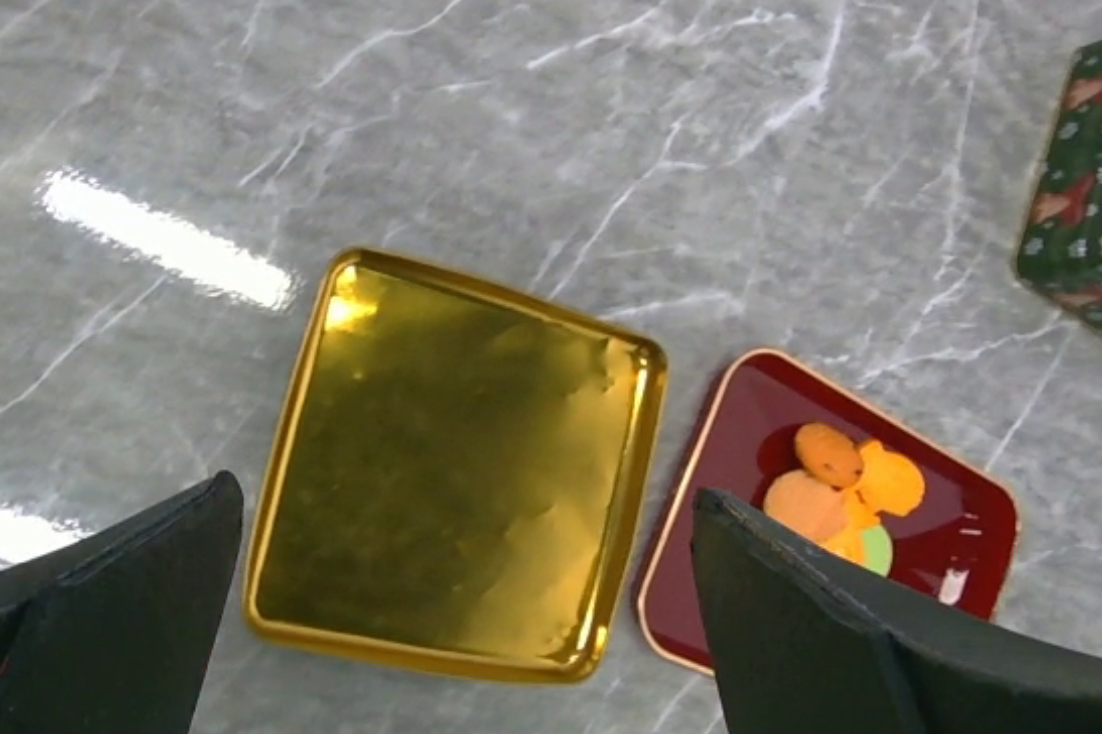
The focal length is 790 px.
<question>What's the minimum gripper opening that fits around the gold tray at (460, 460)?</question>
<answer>17.9 centimeters</answer>
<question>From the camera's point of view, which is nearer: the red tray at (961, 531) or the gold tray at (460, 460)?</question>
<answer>The gold tray</answer>
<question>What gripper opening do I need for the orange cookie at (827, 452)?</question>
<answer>3.9 centimeters</answer>
